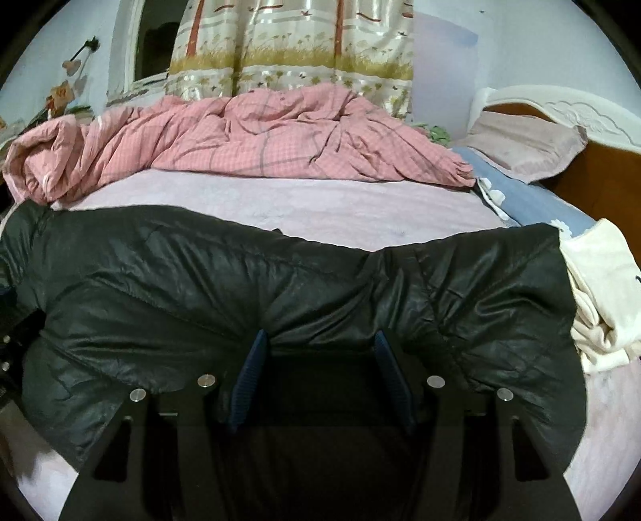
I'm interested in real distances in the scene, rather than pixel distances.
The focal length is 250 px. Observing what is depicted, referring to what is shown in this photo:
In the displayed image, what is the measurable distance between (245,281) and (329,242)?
0.16 meters

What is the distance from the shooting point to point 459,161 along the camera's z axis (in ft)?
1.55

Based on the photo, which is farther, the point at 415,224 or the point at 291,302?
the point at 415,224

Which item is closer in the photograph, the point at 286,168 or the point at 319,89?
the point at 286,168

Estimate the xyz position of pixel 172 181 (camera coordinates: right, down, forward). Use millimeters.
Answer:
(-309, -184, 427)

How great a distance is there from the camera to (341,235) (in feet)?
0.98

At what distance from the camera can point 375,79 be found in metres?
0.87

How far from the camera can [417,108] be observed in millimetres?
1012

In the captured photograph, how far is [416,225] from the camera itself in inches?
13.49

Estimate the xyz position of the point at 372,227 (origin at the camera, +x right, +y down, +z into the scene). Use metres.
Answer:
(0.071, -0.057, 0.325)

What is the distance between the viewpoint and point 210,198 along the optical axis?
1.199 feet

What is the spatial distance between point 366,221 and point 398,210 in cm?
8.2

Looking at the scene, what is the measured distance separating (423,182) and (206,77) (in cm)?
104.4

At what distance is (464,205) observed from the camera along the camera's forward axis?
0.45m

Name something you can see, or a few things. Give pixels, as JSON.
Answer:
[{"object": "cream garment", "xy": [601, 305]}]

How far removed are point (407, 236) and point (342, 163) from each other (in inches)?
9.12

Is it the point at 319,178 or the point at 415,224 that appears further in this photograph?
the point at 319,178

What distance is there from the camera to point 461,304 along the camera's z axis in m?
0.13
